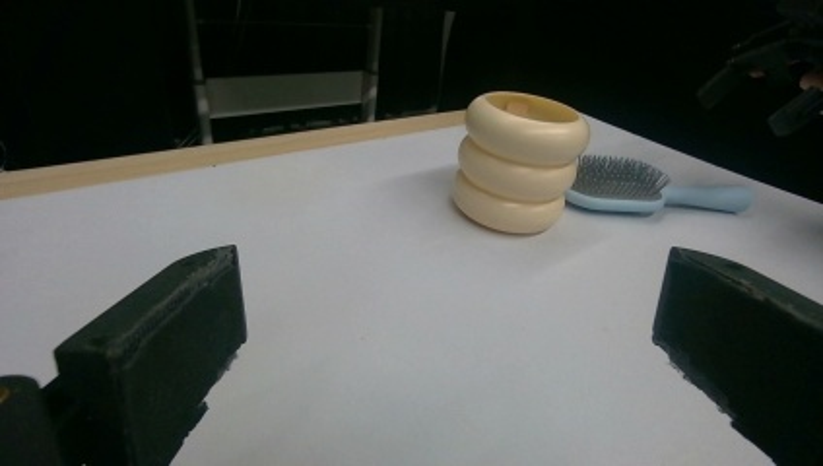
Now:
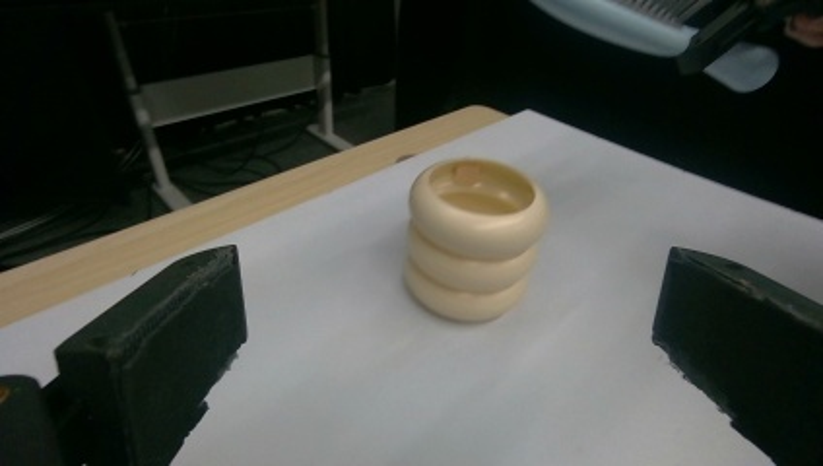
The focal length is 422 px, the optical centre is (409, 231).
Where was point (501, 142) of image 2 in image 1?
hidden
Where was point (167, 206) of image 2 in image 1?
hidden
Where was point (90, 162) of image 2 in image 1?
[151, 138]
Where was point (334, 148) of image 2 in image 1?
hidden
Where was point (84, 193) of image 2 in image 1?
hidden
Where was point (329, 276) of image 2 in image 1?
[382, 191]
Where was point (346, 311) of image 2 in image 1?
[397, 214]
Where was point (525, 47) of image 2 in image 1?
[566, 72]
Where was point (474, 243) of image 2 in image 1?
[523, 146]
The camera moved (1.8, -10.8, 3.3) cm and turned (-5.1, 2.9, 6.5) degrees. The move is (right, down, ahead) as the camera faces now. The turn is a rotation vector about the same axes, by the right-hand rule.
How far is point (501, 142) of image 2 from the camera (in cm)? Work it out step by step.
In image 1: hidden, so can't triangulate
Depth: about 59.3 cm
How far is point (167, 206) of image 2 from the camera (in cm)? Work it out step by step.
In image 1: hidden, so can't triangulate
Depth: about 147.3 cm
